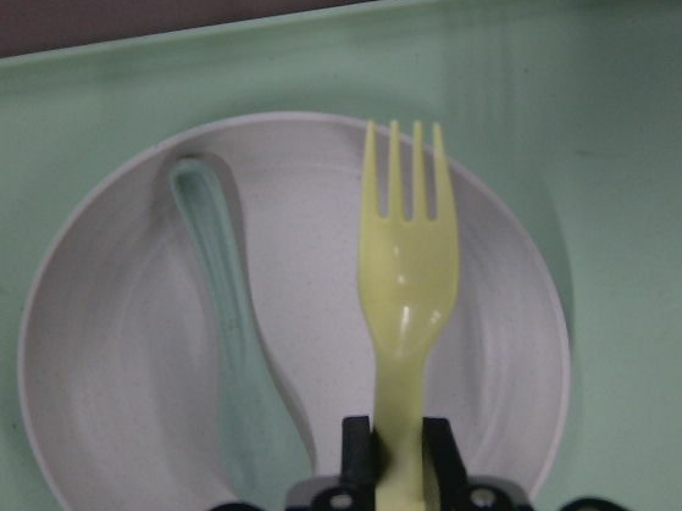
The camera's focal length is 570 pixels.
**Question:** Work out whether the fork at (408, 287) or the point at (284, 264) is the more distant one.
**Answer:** point at (284, 264)

